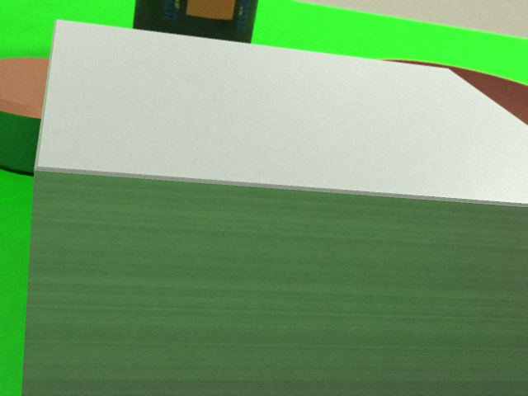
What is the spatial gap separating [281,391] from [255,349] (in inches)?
0.76

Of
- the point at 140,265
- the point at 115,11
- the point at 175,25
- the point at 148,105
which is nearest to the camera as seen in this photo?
the point at 140,265

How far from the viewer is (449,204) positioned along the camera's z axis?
8.36 inches

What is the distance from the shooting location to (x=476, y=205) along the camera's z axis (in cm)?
21.4

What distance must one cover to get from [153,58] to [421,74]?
0.124 metres

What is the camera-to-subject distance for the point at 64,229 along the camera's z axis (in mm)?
191

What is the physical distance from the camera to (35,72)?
0.383 metres

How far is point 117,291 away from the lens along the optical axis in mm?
203

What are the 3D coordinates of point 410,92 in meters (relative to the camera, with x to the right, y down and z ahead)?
(0.059, -0.043, 0.306)

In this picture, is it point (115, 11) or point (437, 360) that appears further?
point (115, 11)

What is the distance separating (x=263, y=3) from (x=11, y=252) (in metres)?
0.607

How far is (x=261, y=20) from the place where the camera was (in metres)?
0.763

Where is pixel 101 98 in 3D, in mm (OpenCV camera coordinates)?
(-51, -31, 234)

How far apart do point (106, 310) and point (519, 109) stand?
379mm

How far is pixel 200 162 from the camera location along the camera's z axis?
0.665ft

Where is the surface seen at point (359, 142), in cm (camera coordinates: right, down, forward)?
(3.0, -1.8, 24.1)

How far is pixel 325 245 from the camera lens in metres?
0.210

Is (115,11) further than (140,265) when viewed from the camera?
Yes

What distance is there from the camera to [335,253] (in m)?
0.212

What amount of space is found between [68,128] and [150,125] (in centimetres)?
2.5

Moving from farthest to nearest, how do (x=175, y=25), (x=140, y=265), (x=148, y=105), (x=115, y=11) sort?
(x=115, y=11)
(x=175, y=25)
(x=148, y=105)
(x=140, y=265)

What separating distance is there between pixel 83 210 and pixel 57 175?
0.038 ft
